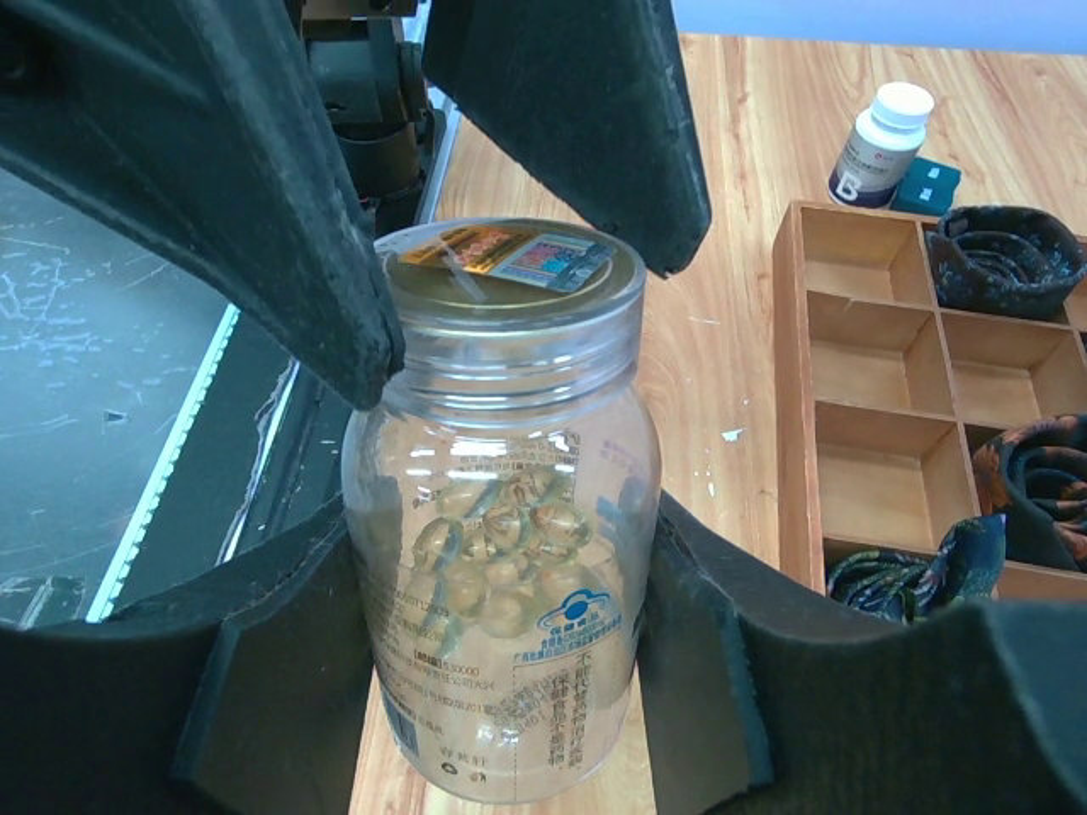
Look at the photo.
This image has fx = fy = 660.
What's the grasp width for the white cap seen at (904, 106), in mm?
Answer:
37 millimeters.
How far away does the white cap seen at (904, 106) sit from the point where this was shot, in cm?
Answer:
46.7 centimeters.
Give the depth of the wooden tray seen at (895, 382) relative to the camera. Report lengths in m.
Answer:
0.440 meters.
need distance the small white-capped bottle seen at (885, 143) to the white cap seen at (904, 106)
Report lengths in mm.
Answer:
26 millimeters.
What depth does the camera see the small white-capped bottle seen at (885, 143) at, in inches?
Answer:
18.9 inches.
